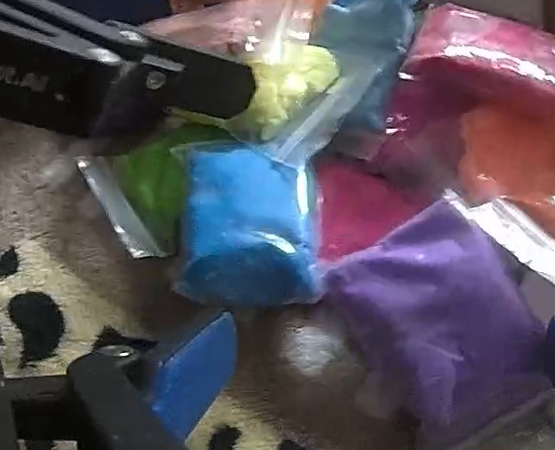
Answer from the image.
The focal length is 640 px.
The camera's distance to the spot at (x=270, y=175) comes out to 176 mm.
In this image, the depth of the spot at (x=312, y=162) is roughly 184 mm.
From the lens, the spot at (x=214, y=32) is about 204 mm away.
Seen from the camera, of the spot at (x=482, y=226) and the spot at (x=3, y=294) the further one is the spot at (x=3, y=294).
